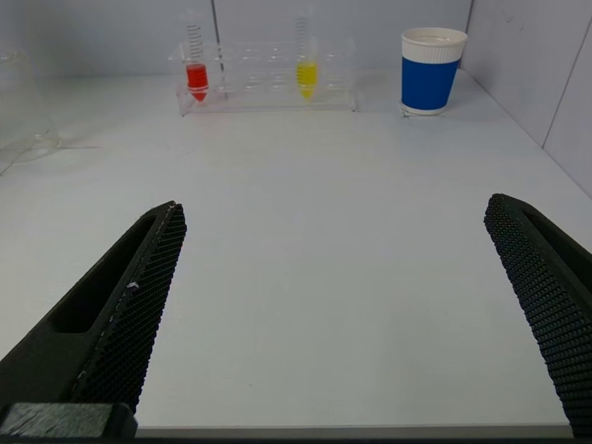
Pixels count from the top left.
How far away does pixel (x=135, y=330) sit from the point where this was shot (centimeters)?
8.8 cm.

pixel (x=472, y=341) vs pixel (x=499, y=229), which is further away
Pixel (x=472, y=341).

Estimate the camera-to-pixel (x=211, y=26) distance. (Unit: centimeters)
64.6 cm.

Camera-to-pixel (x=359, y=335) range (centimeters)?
25.8 cm.

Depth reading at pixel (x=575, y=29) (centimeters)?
38.1 cm.

